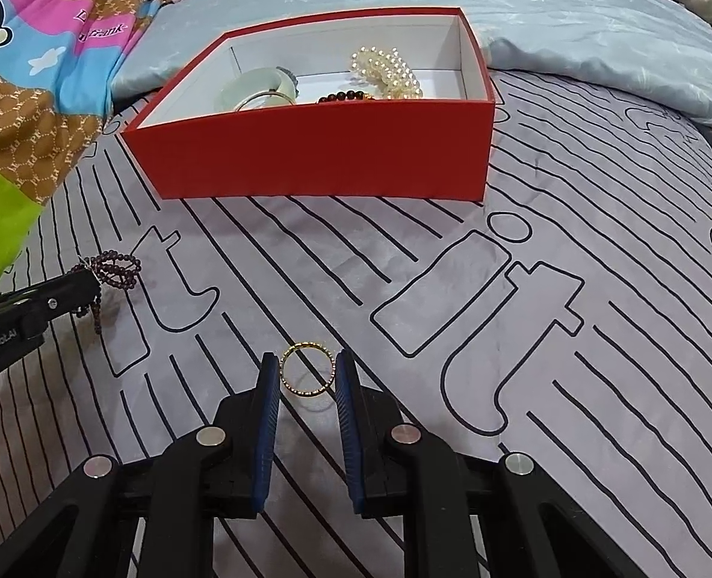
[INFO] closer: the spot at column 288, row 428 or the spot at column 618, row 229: the spot at column 288, row 428
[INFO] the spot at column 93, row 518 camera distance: 0.05 metres
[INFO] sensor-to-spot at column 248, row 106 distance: 0.30 metres
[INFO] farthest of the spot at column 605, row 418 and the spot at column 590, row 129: the spot at column 590, row 129
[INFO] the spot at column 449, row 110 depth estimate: 0.16 metres
